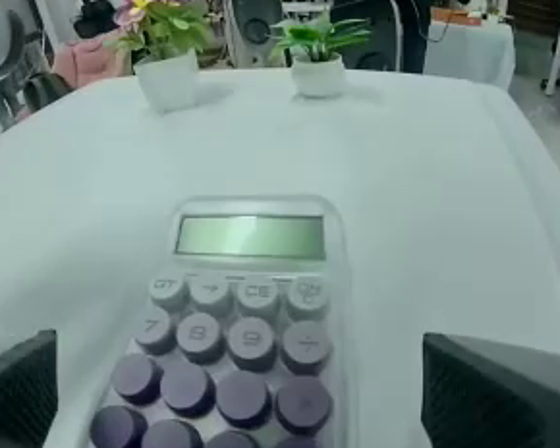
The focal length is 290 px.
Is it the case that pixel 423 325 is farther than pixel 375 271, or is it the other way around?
pixel 375 271

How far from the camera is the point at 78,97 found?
1.582ft

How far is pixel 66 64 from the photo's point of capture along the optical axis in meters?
1.452

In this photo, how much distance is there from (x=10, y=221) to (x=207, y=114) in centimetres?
24.0

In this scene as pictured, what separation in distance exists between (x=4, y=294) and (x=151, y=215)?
0.391ft

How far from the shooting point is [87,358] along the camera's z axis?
11.9 cm

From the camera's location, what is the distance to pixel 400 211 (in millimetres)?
185

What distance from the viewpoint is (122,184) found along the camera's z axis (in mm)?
228

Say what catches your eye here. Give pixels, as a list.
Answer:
- calculator (217, 394)

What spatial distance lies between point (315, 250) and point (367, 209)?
63 millimetres

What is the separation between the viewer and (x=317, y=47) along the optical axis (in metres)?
0.289

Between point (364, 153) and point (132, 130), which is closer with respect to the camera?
point (364, 153)

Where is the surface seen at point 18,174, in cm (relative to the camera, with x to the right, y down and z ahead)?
(-31.2, -5.6, 26.4)

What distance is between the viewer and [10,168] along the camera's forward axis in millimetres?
279

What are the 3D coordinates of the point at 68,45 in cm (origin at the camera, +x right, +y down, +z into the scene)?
(-139.6, -121.0, 143.8)

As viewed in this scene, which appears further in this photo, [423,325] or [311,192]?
[311,192]

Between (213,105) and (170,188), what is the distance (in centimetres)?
17.5

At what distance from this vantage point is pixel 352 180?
21.1 cm
